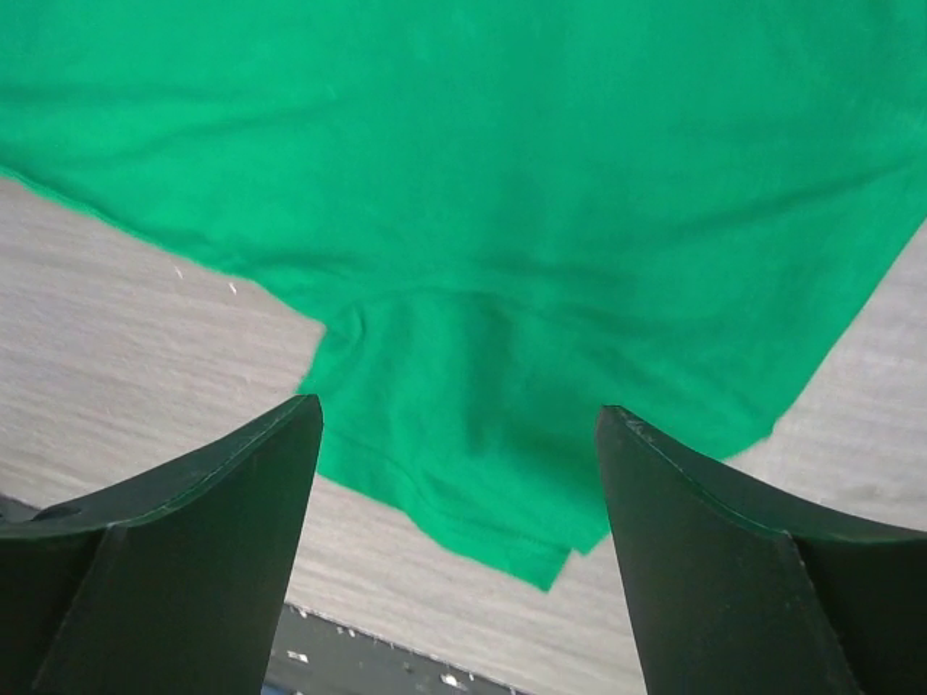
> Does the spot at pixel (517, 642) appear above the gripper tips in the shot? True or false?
False.
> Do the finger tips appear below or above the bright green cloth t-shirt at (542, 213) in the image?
Below.
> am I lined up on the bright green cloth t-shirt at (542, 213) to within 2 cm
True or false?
False.
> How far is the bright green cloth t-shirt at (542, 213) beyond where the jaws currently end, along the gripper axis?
~11.3 cm.
